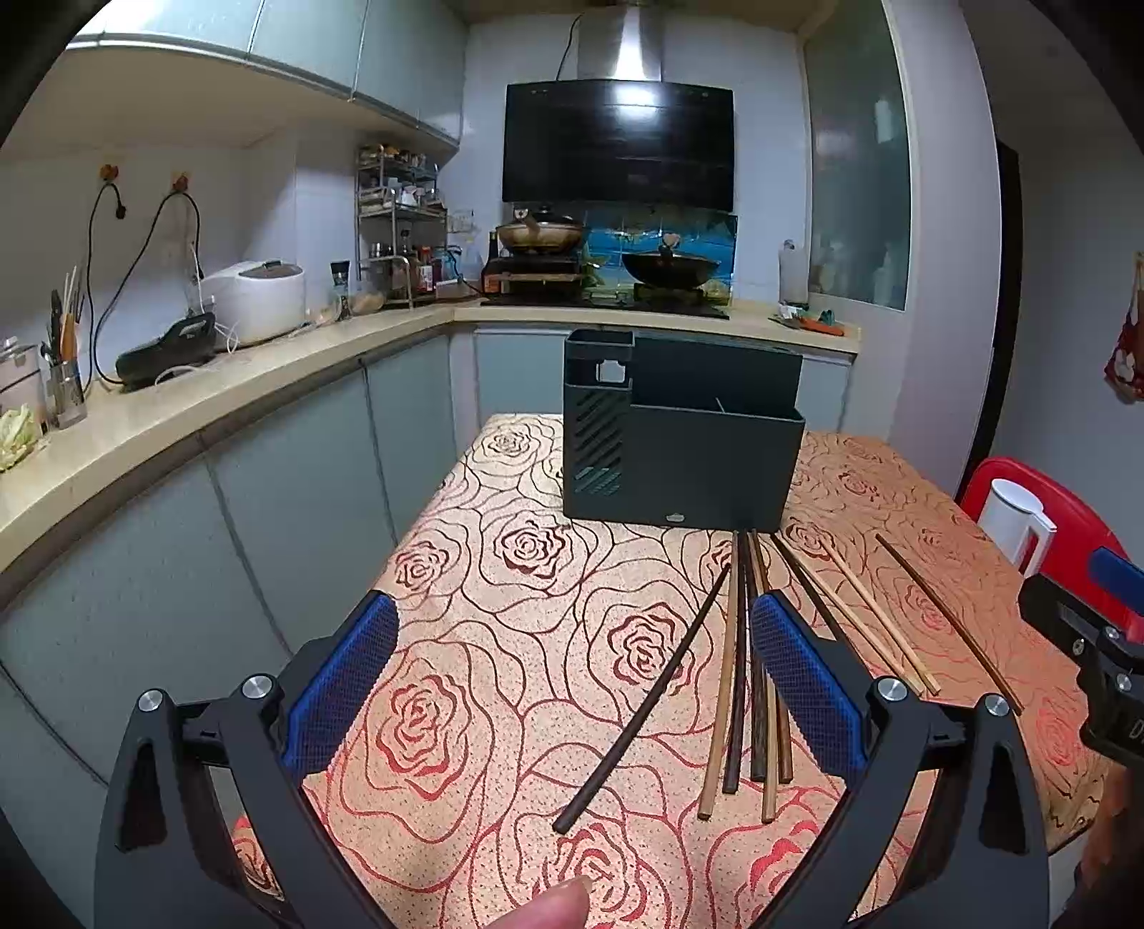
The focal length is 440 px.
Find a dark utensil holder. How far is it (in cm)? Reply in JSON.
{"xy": [677, 430], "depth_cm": 35.7}
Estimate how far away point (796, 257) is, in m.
1.36
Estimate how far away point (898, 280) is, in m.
0.79
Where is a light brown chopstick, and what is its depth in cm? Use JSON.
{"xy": [927, 588], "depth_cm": 29.4}
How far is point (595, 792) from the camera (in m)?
0.18
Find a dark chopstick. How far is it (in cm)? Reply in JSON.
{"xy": [570, 814], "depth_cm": 16.7}
